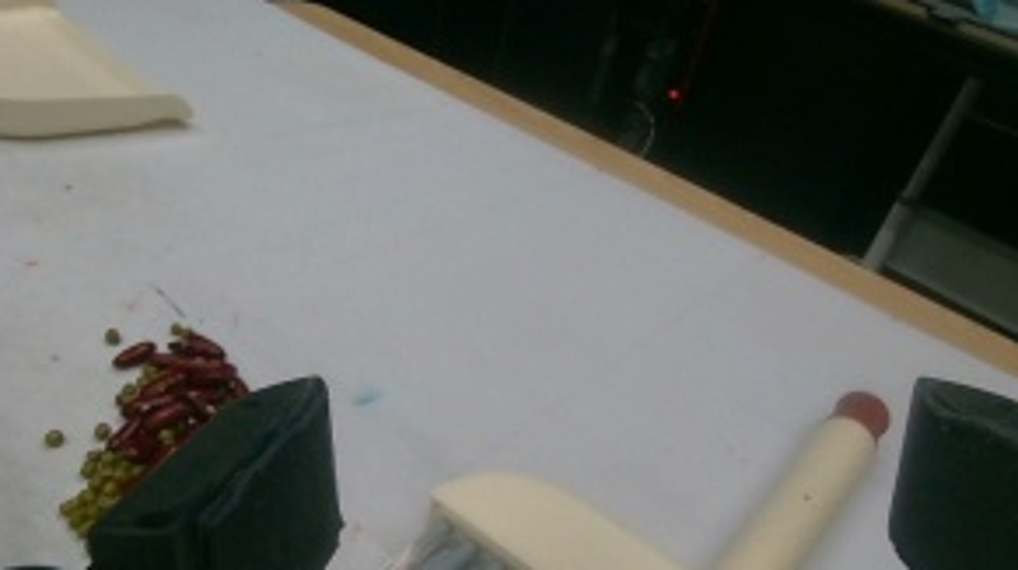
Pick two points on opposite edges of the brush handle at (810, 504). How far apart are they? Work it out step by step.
Physical span ≈ 2.1 cm
Edges: (778, 482), (830, 518)
Apparent span = √((830 − 778)² + (518 − 482)²) = 63 px
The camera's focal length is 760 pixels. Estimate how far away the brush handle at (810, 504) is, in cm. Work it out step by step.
Distance = focal length × physical span ÷ apparent span = 760 × 2.1 ÷ 63 = 25.3 cm
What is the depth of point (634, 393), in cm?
30.5
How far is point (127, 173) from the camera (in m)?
0.35
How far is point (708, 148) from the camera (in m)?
1.93
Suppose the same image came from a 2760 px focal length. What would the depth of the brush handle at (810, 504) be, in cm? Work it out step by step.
Distance = focal length × physical span ÷ apparent span = 2760 × 2.1 ÷ 63 = 92.0 cm
